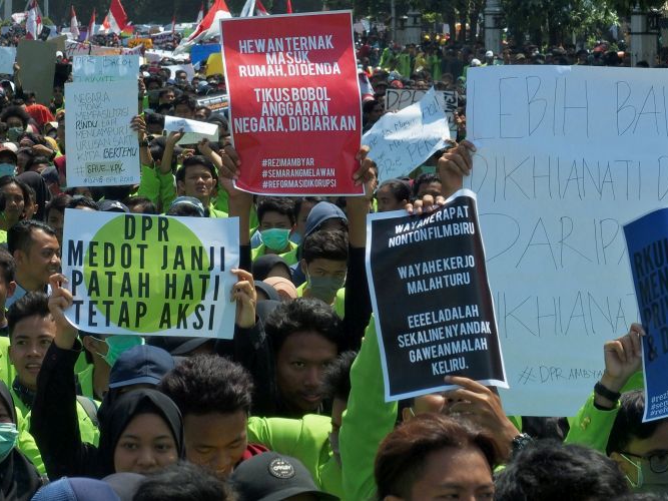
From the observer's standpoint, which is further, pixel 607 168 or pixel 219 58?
pixel 219 58

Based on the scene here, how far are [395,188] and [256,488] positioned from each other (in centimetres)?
466

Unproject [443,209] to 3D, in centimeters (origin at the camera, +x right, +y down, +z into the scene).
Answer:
(31, -11, 412)

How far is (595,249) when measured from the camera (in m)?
4.55

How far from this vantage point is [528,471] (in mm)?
3118

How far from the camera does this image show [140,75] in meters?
24.7

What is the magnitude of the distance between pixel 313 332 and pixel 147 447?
1.17 meters

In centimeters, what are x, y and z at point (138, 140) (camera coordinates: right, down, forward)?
(-141, -79, 1050)

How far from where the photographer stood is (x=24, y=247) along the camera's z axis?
282 inches

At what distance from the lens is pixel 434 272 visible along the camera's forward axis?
160 inches

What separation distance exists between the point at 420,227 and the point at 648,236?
632 millimetres

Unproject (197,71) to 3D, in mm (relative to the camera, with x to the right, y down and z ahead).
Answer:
(-2752, -3612, 29398)

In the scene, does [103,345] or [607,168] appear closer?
[607,168]

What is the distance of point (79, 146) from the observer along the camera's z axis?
10588 millimetres

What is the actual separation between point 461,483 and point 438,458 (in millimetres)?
76

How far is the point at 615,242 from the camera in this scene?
14.9ft

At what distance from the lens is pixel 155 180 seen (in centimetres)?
1087

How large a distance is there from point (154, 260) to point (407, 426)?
1.90 m

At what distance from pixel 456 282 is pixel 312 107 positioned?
1.65 m

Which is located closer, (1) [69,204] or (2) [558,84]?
(2) [558,84]

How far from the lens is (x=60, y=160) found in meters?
12.4

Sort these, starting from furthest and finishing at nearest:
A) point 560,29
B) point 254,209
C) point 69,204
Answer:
point 560,29
point 254,209
point 69,204

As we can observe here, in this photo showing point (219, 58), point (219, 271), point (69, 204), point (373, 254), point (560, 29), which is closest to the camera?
point (373, 254)
